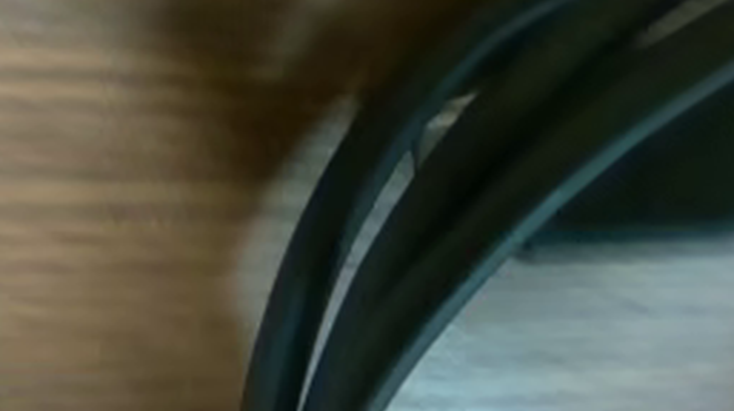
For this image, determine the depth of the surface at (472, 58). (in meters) The depth of the surface at (472, 58) is 0.089 m.
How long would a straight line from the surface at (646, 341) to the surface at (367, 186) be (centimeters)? The surface at (646, 341) and the surface at (367, 186) are 5.4 cm apart.
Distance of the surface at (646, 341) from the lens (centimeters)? The range from the camera to the surface at (646, 341) is 12.4 cm.
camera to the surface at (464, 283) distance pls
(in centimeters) The depth of the surface at (464, 283) is 8.0 cm.
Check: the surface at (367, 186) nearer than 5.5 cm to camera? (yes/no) no
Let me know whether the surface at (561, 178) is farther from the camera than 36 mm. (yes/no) yes
